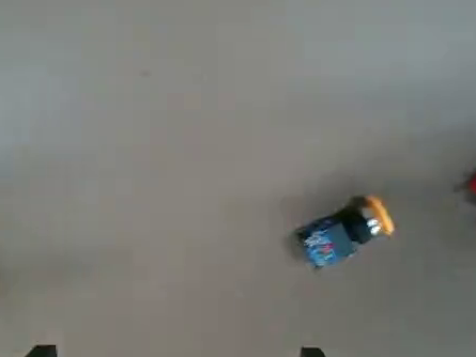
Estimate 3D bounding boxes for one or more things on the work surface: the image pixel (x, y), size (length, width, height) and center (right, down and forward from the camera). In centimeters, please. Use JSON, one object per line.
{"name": "yellow plastic object", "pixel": [374, 203], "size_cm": [3.4, 1.1, 3.0], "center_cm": [12.3, 3.0, 37.9]}
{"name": "small bottle with orange cap", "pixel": [326, 241], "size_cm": [7.7, 3.8, 2.9], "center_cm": [9.4, 4.7, 38.0]}

